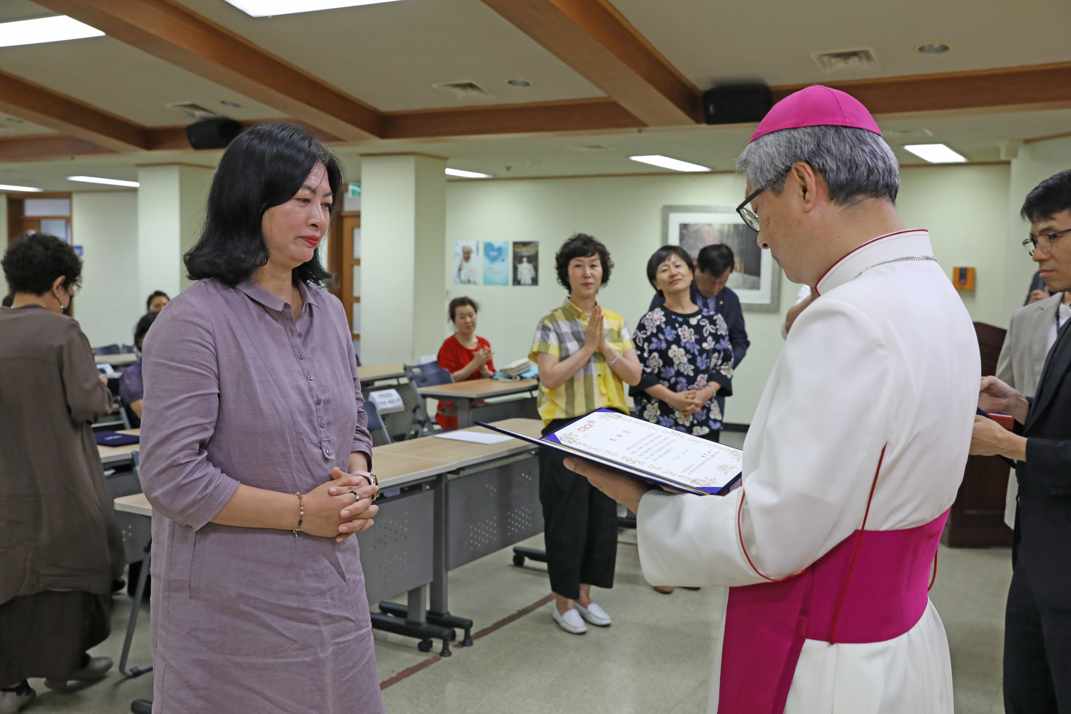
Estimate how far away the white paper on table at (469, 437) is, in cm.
417.6
